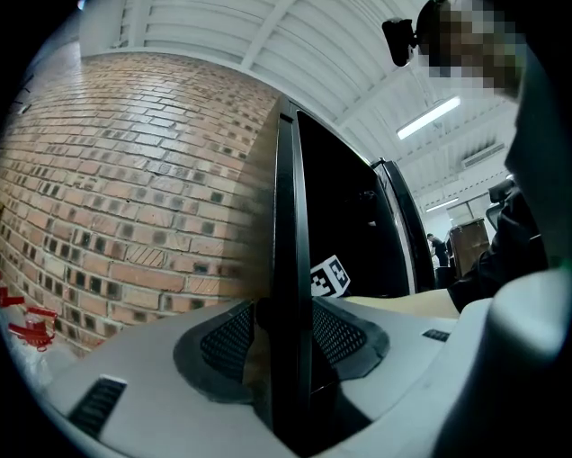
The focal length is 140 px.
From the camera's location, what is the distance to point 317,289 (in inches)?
8.71

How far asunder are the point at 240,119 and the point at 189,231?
26.61 inches

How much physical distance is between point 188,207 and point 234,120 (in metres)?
0.563

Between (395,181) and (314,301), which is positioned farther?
(395,181)

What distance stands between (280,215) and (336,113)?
2.315 m

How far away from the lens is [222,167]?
48.4cm

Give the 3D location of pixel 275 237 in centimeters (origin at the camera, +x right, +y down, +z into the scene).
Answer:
(-0.8, 0.7, 10.9)

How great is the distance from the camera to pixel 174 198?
361 millimetres

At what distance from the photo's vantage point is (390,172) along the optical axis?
1.090ft

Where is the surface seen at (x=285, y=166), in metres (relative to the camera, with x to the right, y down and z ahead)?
(0.000, -0.064, 0.130)

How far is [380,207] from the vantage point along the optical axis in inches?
13.36

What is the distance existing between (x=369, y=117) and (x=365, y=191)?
2163mm

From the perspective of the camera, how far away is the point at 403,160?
211.6 cm

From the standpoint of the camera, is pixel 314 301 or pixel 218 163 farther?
pixel 218 163

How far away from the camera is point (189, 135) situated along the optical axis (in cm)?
43.5

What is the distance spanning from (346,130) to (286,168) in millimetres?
2387

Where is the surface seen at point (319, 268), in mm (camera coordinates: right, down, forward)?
(60, 70, 231)

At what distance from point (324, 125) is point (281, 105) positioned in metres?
0.120

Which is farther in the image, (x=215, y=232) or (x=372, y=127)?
(x=372, y=127)

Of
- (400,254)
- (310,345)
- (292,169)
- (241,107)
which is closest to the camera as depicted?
(310,345)

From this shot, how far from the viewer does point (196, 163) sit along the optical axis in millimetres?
430

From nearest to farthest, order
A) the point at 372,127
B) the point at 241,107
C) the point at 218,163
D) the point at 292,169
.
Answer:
the point at 292,169
the point at 218,163
the point at 241,107
the point at 372,127

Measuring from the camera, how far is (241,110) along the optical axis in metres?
0.643
